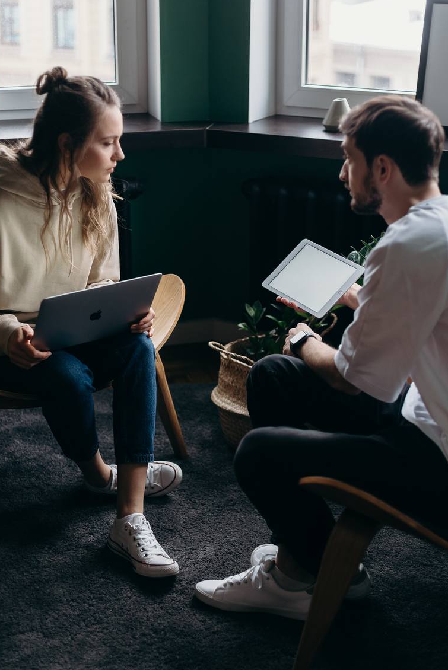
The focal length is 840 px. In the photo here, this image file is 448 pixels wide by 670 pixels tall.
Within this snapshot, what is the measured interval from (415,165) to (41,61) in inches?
71.2

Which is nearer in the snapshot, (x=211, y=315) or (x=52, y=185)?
(x=52, y=185)

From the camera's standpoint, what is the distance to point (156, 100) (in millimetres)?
2877

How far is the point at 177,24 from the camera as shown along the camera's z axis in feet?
9.09

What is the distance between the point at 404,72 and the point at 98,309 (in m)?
1.47

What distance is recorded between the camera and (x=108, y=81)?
9.60ft

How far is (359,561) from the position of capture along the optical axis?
56.7 inches

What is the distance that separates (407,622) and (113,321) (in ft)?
2.96

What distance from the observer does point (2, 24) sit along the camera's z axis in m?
2.73

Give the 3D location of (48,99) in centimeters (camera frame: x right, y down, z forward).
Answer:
(-39, -52, 186)

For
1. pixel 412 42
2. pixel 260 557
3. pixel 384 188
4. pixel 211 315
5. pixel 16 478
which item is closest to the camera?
pixel 384 188

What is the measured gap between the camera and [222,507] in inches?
83.2

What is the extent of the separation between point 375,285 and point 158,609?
2.78 feet

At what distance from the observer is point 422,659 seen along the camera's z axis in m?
1.59

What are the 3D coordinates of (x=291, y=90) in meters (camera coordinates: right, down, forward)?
(0.23, -0.85, 2.92)

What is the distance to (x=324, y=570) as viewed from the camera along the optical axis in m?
1.44

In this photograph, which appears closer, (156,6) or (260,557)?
(260,557)

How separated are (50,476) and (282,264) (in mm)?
875

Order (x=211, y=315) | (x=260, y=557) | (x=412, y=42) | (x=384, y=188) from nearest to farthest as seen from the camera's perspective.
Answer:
1. (x=384, y=188)
2. (x=260, y=557)
3. (x=412, y=42)
4. (x=211, y=315)

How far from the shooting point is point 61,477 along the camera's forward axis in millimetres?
2240

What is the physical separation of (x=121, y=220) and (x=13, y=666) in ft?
4.93

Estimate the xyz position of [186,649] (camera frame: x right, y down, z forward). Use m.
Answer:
(-0.07, 0.61, 1.62)

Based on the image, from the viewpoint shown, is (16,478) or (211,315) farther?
(211,315)
